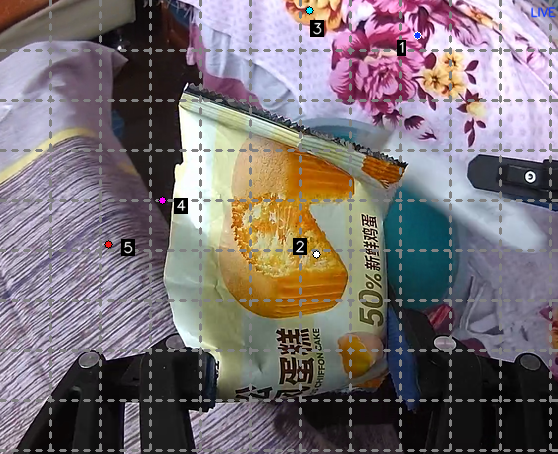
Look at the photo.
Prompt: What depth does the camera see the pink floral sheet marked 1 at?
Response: About 23.2 cm

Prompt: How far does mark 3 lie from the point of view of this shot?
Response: About 29.2 cm

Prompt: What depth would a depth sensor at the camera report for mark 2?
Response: About 9.4 cm

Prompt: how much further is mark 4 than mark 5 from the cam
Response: About 63.7 cm

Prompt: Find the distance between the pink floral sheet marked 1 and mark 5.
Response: About 31.4 cm

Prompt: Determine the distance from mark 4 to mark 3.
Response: About 64.6 cm

